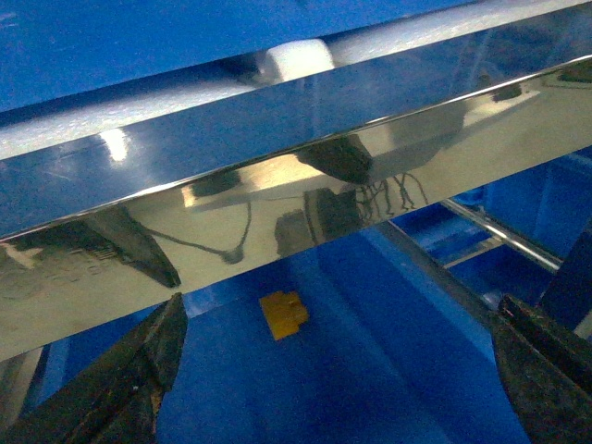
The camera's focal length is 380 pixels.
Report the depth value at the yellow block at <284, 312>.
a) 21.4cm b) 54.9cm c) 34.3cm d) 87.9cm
b) 54.9cm
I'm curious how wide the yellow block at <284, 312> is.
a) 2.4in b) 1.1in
a) 2.4in
